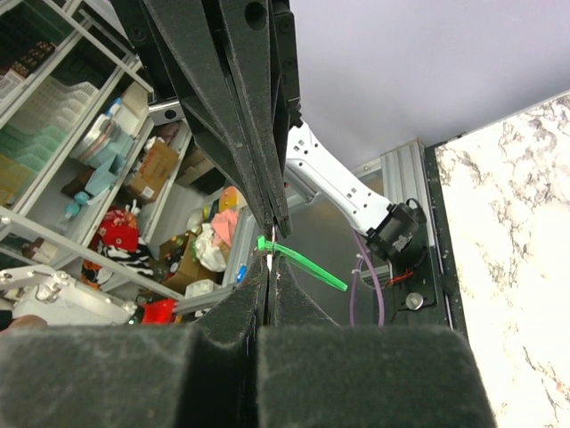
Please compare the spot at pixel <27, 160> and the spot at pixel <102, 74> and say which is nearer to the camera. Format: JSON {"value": "spot at pixel <27, 160>"}
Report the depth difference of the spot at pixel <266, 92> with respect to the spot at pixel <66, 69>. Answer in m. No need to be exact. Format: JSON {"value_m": -2.1}
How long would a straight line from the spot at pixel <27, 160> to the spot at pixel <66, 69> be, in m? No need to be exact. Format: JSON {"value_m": 0.8}
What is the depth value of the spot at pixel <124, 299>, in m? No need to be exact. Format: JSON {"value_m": 2.2}
